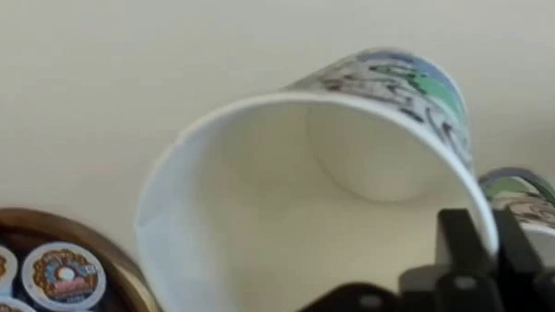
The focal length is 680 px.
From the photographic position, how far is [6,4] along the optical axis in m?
0.445

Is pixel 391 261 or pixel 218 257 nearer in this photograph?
pixel 218 257

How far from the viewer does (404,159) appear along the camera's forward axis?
0.788 feet

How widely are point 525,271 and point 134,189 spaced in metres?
0.365

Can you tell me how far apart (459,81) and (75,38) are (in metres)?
0.238

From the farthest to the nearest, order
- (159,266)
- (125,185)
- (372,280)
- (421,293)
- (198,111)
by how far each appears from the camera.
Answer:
(125,185)
(198,111)
(372,280)
(159,266)
(421,293)

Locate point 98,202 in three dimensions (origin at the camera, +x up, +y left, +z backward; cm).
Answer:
(-3.3, 12.1, -47.8)

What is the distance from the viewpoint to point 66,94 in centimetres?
45.5

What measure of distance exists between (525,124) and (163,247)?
26.5 cm

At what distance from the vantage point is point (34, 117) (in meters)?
0.469

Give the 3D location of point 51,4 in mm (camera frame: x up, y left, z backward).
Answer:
(93, 137, -436)

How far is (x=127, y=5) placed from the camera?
1.383 feet

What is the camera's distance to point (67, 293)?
0.430 metres

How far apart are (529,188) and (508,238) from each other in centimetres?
21.3

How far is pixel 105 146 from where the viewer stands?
1.511 ft

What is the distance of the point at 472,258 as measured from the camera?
0.451 feet

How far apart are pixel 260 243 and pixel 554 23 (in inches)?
9.13

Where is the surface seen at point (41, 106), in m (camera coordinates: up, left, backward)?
(0.032, 0.153, -0.464)

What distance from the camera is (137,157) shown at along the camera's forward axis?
45.7 cm

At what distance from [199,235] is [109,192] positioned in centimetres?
30.0

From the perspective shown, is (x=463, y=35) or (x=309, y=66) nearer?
(x=463, y=35)

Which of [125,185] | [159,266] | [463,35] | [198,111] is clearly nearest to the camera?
[159,266]

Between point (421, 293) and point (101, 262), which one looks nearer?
point (421, 293)
